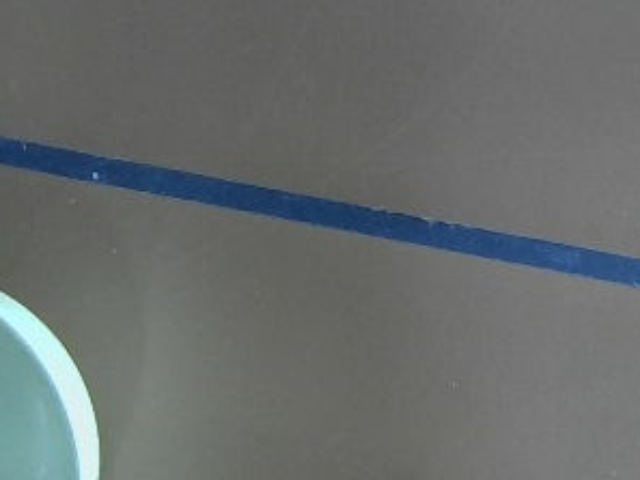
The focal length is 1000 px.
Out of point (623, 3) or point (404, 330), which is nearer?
point (623, 3)

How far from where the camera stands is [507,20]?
335 millimetres

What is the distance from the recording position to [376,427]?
0.358 m

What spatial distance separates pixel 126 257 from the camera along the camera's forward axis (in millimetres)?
367

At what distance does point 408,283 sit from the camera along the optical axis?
1.150ft

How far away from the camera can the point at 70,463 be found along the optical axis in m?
0.366

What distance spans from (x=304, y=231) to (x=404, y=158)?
0.142 feet

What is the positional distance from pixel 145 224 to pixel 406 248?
0.092 metres

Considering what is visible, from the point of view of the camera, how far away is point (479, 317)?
348 mm

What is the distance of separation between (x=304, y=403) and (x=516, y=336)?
0.256 feet

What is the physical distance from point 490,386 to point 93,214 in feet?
0.499

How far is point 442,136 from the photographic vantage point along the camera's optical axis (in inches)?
13.50

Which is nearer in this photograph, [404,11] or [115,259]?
[404,11]

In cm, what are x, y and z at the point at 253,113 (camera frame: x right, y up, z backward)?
(-2.3, 4.5, -35.3)

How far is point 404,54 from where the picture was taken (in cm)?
34.2

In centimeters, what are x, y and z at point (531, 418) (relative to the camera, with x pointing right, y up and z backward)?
(7.4, -6.3, -34.9)

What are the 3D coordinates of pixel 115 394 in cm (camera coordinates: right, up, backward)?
(-7.1, -5.4, -37.4)

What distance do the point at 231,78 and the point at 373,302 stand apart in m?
0.093

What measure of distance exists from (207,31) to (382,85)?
0.064 m

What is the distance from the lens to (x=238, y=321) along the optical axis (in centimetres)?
36.2

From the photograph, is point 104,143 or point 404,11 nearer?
point 404,11
